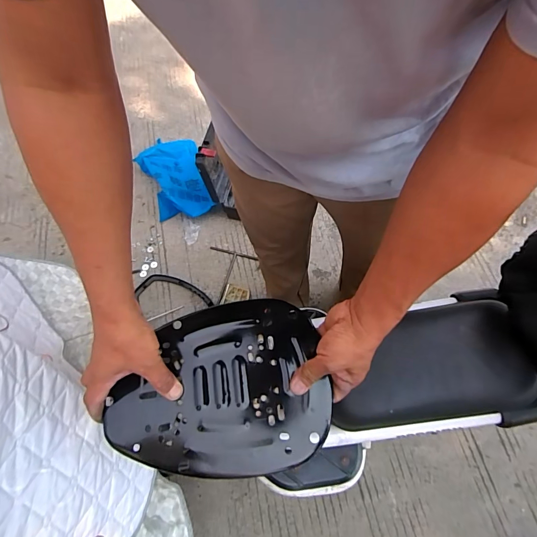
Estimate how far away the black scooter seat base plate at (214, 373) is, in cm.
46.9
